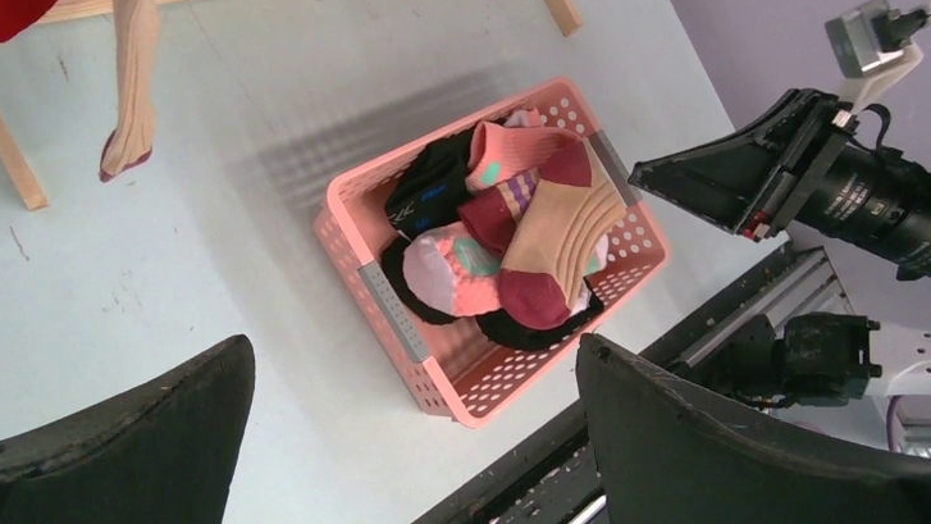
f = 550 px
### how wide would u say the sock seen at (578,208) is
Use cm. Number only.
7.0

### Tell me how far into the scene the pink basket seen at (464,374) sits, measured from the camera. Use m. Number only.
0.492

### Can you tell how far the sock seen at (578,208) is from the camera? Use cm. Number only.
50.2

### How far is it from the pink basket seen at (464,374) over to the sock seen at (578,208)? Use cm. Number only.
18.3

